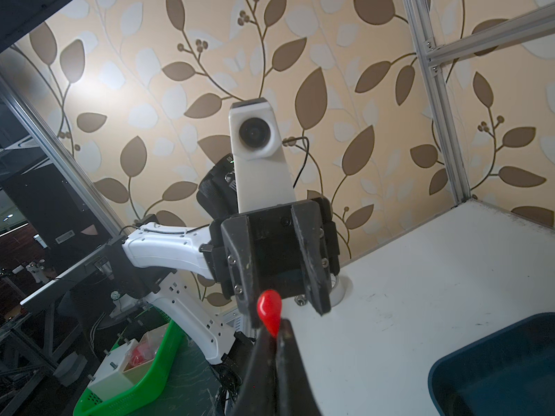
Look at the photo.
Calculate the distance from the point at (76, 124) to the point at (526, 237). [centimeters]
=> About 118.4 cm
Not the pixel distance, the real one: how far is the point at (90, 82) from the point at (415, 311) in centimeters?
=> About 98.4 cm
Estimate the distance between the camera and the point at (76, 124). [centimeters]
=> About 64.7 cm
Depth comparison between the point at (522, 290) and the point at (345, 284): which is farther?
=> The point at (345, 284)
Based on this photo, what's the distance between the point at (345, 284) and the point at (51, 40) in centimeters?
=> About 101.1 cm
